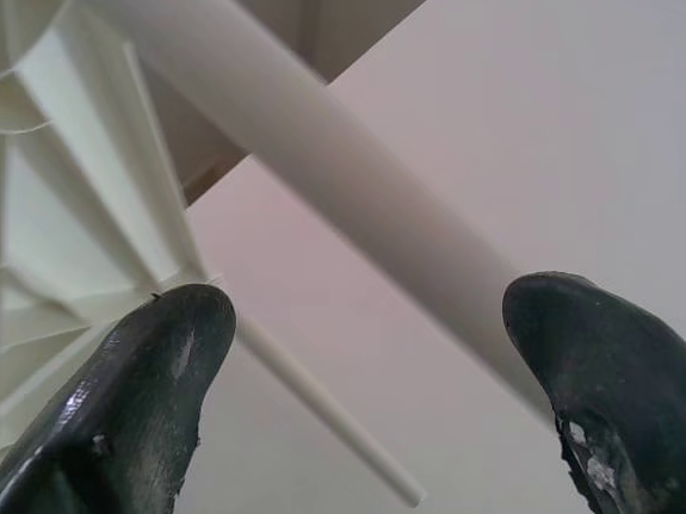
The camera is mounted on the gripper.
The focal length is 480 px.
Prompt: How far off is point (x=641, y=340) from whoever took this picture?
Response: Approximately 7 cm

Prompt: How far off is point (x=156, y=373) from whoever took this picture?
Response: Approximately 7 cm

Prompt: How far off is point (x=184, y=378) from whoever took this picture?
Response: Approximately 8 cm

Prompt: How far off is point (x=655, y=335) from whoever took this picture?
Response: Approximately 7 cm

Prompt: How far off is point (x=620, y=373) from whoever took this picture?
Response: Approximately 7 cm

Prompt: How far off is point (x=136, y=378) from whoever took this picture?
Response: Approximately 6 cm

